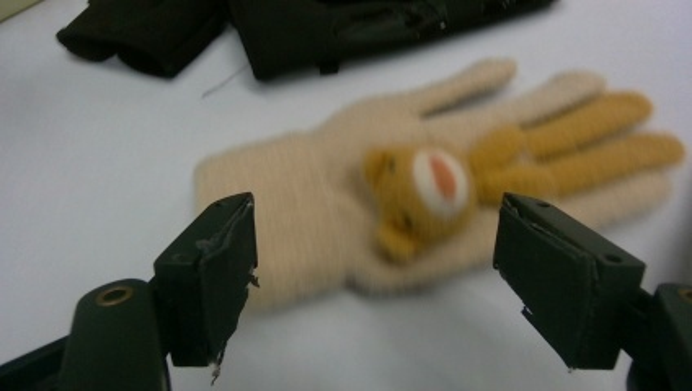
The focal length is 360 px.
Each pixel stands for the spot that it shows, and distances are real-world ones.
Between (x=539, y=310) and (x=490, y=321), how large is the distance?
5.3 cm

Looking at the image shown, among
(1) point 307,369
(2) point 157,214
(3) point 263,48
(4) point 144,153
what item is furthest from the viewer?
(3) point 263,48

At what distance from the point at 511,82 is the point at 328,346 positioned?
0.159 meters

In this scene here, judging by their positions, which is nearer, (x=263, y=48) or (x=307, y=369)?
(x=307, y=369)

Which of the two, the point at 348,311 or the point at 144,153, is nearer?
the point at 348,311

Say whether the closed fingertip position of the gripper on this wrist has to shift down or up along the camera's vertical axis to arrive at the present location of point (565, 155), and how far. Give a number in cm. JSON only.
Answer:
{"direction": "up", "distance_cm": 2.3}

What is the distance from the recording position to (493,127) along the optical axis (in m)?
0.150

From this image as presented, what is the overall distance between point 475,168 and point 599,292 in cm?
7.7

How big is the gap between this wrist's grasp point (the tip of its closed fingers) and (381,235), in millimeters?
18

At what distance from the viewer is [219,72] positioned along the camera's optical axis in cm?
20.9

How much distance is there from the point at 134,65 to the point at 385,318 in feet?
0.685

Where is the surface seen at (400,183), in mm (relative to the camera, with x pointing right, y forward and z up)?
(19, 124, 4)

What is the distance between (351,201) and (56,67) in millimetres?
218

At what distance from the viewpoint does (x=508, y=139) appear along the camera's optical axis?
14.4cm

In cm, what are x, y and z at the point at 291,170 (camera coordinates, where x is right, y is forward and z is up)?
(-2.2, 14.5, 1.0)

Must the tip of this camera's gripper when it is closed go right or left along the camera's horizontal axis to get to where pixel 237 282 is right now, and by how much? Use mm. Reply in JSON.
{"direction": "left", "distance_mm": 33}

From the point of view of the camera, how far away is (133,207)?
163 mm

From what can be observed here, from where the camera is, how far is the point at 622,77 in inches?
7.27

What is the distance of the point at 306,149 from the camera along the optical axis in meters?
0.151

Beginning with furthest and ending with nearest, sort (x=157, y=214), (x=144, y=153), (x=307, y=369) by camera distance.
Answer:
(x=144, y=153) → (x=157, y=214) → (x=307, y=369)

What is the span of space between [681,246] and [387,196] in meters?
0.115

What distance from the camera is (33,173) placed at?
180mm

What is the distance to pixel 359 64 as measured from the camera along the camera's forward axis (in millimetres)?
205

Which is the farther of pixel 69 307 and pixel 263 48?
pixel 263 48

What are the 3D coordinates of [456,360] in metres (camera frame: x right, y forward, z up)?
(0.038, 0.122, -0.057)

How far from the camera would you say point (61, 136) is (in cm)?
19.2

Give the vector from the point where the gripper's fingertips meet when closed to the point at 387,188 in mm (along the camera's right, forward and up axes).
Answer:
(6, 15, 9)
